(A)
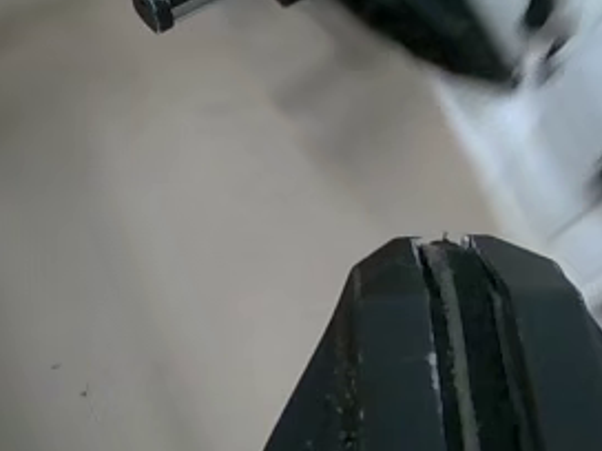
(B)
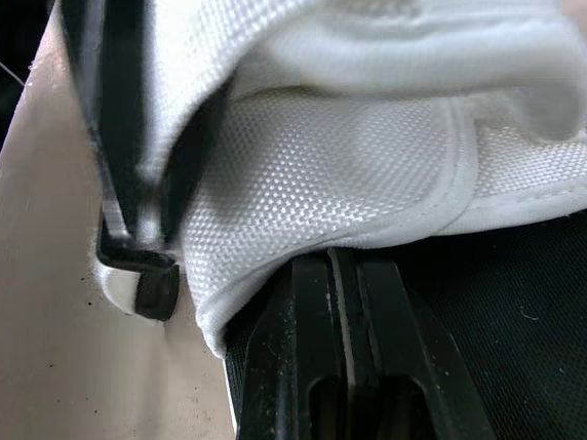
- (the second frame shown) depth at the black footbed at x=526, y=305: 9 cm
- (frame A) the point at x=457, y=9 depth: 20 cm
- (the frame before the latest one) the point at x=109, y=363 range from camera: 21 cm
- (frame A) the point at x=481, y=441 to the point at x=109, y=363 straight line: 16 cm
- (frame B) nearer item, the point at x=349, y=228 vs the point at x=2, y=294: the point at x=349, y=228
